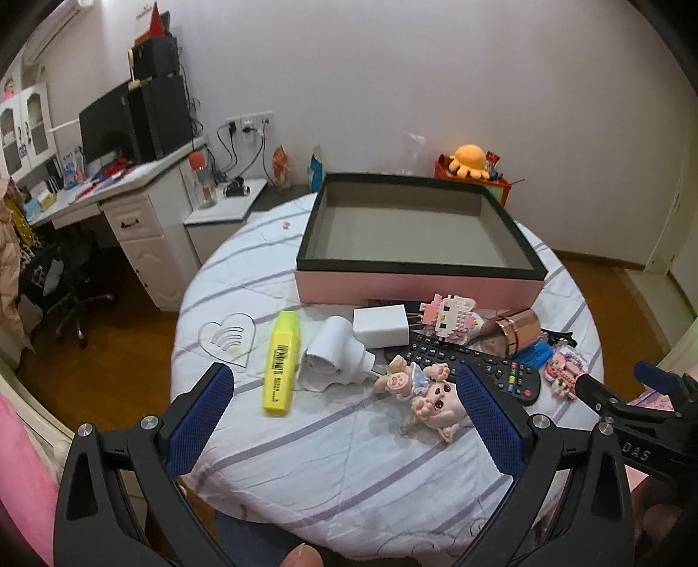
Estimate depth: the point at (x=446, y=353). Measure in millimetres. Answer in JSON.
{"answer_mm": 222}

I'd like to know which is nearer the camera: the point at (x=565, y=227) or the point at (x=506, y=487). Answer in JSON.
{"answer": "point at (x=506, y=487)"}

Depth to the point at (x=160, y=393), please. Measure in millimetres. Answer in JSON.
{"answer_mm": 880}

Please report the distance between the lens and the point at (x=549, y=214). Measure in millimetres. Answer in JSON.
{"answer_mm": 1260}

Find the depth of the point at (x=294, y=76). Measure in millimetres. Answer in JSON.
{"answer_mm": 896}

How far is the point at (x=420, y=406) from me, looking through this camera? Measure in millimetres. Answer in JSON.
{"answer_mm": 171}

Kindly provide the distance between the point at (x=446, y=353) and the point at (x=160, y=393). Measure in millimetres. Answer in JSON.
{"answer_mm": 1149}

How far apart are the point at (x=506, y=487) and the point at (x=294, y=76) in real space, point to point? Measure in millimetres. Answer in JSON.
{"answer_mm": 1358}

